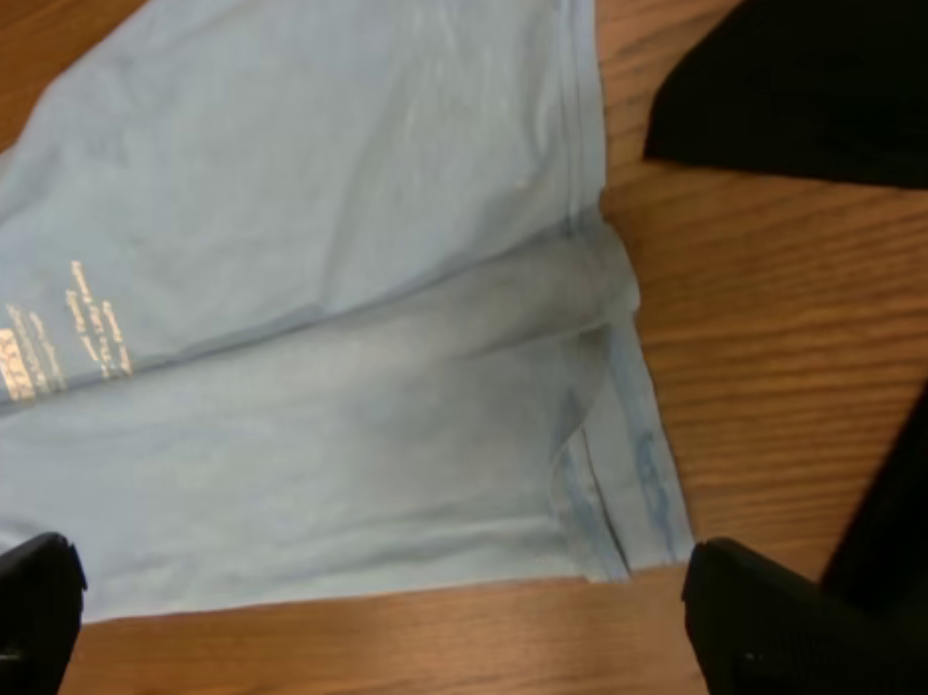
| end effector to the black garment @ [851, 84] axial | 171 millimeters |
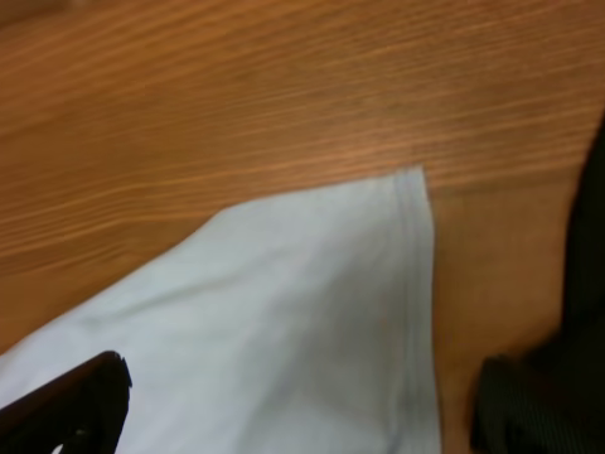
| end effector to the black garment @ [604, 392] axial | 74 millimeters |
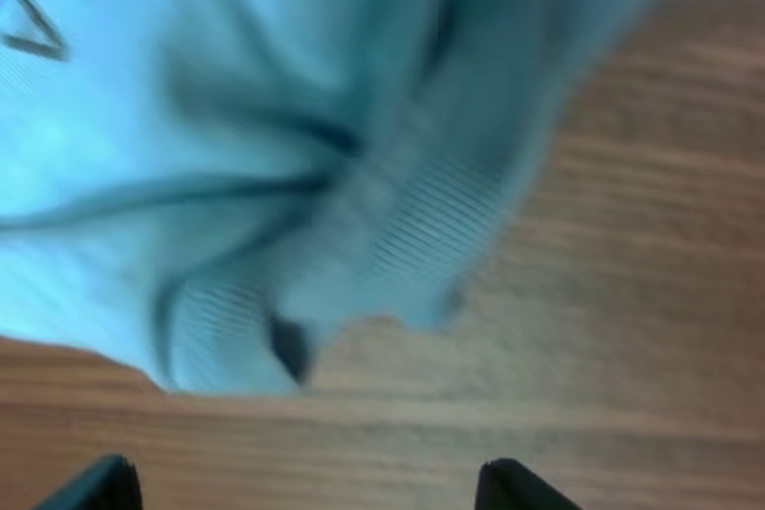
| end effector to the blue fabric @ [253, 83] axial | 40 millimeters |
